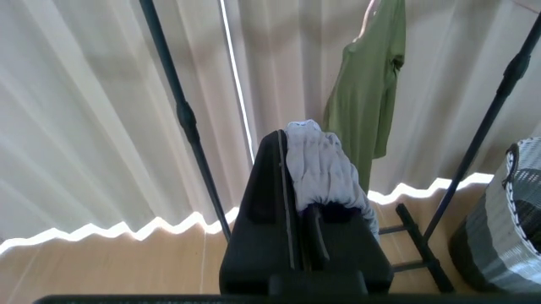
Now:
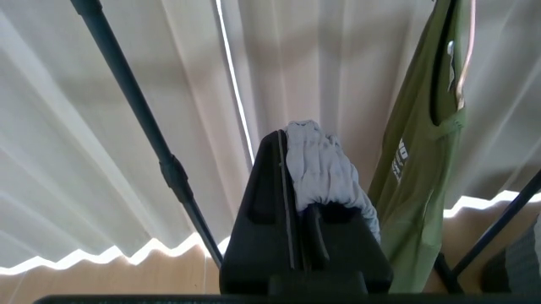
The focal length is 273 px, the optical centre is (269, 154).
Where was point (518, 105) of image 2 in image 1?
[475, 88]
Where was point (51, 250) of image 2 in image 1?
[67, 221]
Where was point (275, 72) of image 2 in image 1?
[266, 54]
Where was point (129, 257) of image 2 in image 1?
[135, 233]
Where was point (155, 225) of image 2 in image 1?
[160, 202]
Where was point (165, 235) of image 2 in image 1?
[168, 212]
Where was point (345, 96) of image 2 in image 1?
[326, 77]
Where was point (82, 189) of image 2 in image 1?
[98, 161]
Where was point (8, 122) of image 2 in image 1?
[44, 95]
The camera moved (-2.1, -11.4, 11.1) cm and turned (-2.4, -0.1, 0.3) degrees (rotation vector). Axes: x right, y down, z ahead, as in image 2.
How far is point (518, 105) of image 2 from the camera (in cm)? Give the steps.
Same point in image 1: (475, 88)
Lens distortion: small
With the camera's turn undone = (475, 88) rotated by (2.4, 0.1, -0.3) degrees = (478, 75)
Shift in x = 478 - 518 = -40 px
Pixels from centre = 478 - 269 = 209 px
Depth = (focal length × move right - pixels from centre × move ahead) / shift = (273 × (-2.1) - 209 × 11.1) / (-40) = (-573.3 - 2319.9) / (-40) = -2893.2 / (-40) = 72.3 cm
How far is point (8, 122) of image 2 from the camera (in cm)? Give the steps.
Same point in image 1: (44, 95)
Lens distortion: too large to triangulate
Depth ≈ 59.2 cm
